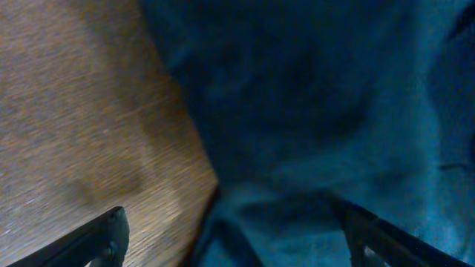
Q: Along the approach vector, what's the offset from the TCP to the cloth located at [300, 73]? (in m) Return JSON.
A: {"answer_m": 0.053}
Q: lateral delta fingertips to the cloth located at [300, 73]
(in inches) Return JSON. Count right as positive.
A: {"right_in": 1.3}
